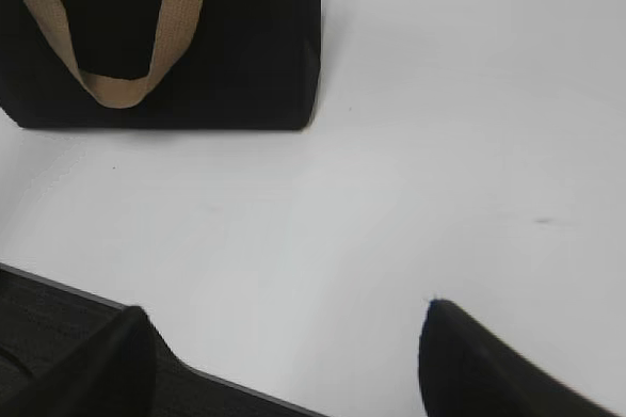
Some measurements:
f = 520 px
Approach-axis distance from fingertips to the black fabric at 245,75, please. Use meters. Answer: ~0.306 m.
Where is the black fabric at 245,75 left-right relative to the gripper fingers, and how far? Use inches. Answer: 1.0 in left.
